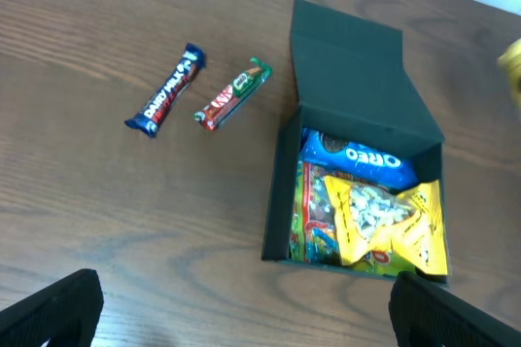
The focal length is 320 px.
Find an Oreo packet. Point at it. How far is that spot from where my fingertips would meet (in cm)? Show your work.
Where the fingertips would meet: at (240, 287), depth ≈ 9.5 cm
Oreo packet: at (334, 154), depth ≈ 40.1 cm
Ahead = object depth - fingertip depth = 40.1 - 9.5 = 30.6 cm
Right of the fingertips ≈ 11.7 cm
Down from the fingertips ≈ -6.1 cm
Total distance = √(ahead² + right² + down²) = √(30.6² + 11.7² + (-6.1)²) = 33.3 cm
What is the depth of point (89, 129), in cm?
39.0
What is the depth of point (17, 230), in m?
0.346
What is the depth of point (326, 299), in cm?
39.8
